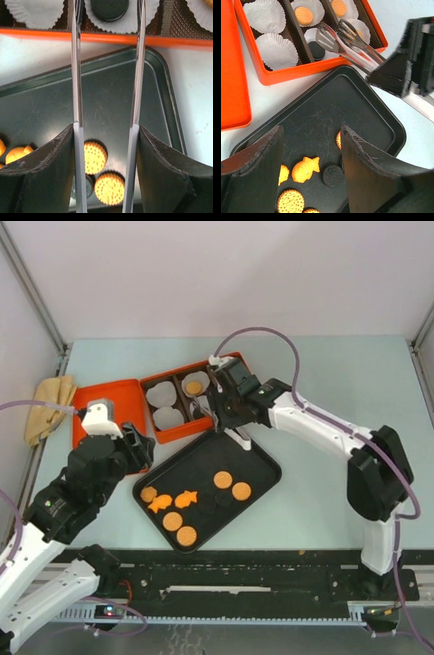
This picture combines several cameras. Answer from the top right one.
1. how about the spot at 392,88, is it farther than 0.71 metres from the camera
no
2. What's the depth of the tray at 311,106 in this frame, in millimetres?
That's 412 millimetres.
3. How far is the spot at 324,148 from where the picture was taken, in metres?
0.396 metres from the camera.
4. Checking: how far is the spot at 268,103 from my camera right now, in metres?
The spot at 268,103 sits about 0.376 metres away.
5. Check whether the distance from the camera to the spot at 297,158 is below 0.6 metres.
yes
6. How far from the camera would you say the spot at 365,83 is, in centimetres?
46.1 centimetres from the camera.
